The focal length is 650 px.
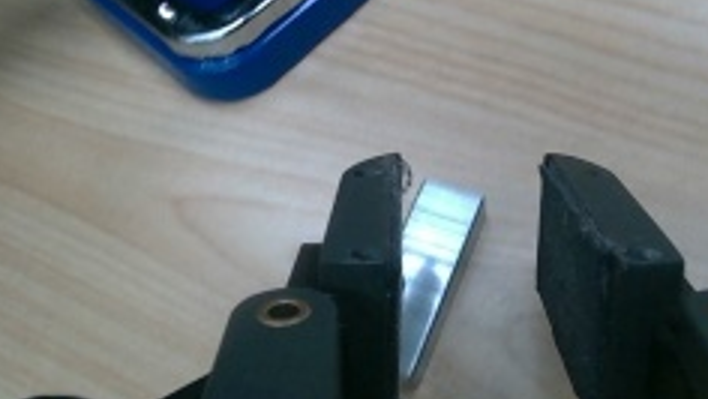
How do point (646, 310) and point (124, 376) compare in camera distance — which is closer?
point (646, 310)

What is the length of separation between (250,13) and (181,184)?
4.1 cm

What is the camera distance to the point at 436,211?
0.418ft

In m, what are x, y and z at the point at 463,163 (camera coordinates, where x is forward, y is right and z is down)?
(0.135, 0.023, -0.008)

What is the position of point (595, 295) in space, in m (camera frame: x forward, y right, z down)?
(0.072, 0.027, 0.011)

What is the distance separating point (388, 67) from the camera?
152mm

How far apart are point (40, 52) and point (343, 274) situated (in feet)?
0.474

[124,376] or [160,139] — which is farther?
[160,139]

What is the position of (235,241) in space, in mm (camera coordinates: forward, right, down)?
(139, -24, 9)

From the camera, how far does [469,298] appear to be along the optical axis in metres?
0.122

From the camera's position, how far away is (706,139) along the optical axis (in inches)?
4.90

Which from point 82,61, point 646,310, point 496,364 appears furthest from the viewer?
point 82,61

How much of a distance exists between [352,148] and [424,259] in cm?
3.4

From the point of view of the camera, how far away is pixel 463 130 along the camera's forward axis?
5.46 inches

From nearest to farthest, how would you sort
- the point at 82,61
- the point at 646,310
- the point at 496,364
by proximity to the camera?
the point at 646,310 < the point at 496,364 < the point at 82,61

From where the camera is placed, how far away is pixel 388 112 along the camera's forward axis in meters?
0.146

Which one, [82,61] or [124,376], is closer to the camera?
[124,376]

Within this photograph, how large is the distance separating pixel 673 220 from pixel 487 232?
35 mm

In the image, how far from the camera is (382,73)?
0.151 m

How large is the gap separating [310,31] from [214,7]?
2.2 cm

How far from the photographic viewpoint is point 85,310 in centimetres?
14.0

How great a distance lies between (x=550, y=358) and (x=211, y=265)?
0.229 ft

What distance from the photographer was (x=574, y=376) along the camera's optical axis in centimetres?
8.0
